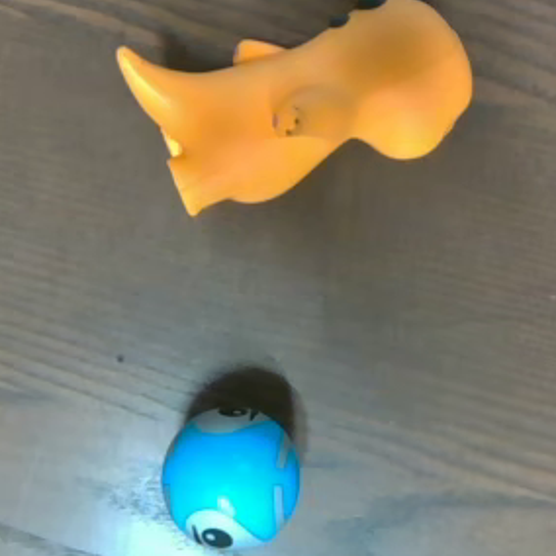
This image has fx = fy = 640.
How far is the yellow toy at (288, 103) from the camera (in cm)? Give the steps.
Real size ~ 13.1 cm
Opposite edges: (160, 130), (469, 67)
Size in pixels = sqrt((469 - 160)**2 + (130 - 67)**2) = 315 px
Distance from the camera = focal length * real size / size in pixels = 640 * 13.1 / 315 = 26.6 cm
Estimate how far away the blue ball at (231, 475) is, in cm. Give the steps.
Real size ~ 5.5 cm
Opposite edges: (231, 410), (231, 549)
Size in pixels = 549 - 410 = 139 px
Distance from the camera = focal length * real size / size in pixels = 640 * 5.5 / 139 = 25.3 cm
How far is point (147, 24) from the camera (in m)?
0.316
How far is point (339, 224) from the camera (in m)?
0.313
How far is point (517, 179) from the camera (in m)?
0.316
